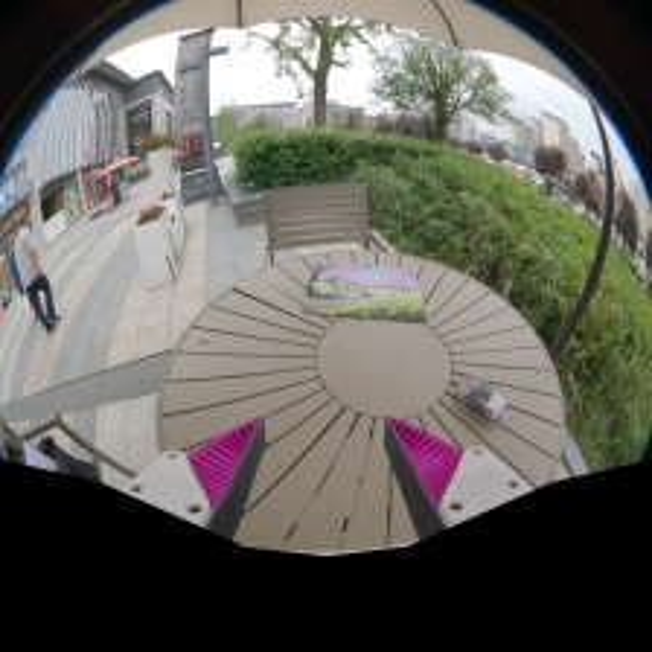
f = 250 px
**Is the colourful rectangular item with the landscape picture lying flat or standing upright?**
It is lying flat.

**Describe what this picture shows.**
A gripper with magenta pads reaches over a round slatted outdoor table holding a flat item with a flowery landscape picture and a small dark object, with a hedge, trees and a paved shopping street around it.

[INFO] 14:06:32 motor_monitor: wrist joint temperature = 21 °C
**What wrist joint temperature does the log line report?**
The log reports a wrist joint temperature of 21 °C.

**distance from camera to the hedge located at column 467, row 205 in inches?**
69.6 inches

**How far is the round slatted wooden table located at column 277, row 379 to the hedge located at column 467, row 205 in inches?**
85.6 inches

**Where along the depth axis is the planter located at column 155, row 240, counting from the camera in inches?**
74.6 inches

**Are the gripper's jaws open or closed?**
The gripper's jaws are open.

